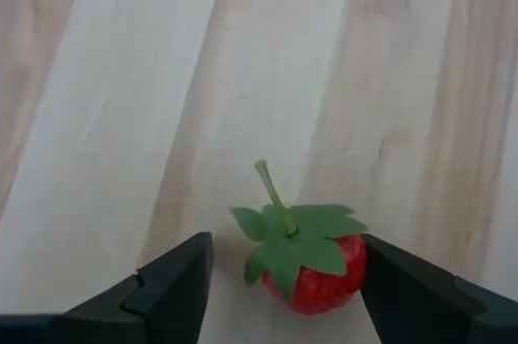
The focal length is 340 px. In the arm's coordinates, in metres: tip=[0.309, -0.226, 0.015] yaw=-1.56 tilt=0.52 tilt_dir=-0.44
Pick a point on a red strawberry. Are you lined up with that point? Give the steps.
Red strawberry: at (315, 275)
Going straight down, the gripper lands at: (284, 247)
Error right in the image ~ 0.003 m
Error up in the image ~ -0.007 m
Image right, in the arm's axes = (cos(yaw), sin(yaw)) = (cos(-1.56), sin(-1.56)) = (0.011, -1.000)
Image up, in the arm's axes = (-sin(yaw), cos(yaw)) = (1.000, 0.011)
Move = error right * image right + error up * image up = 0.003 * (0.011, -1.000) + (-0.007) * (1.000, 0.011) = (-0.007, -0.003) m
Goal = tip + move = (0.309, -0.226) + (-0.007, -0.003) = (0.302, -0.229) m
Length of the move = sqrt((-0.007)**2 + (-0.003)**2) = 0.008 m
Lined up (within 0.02 m)? 0.008 < 0.02, so yes
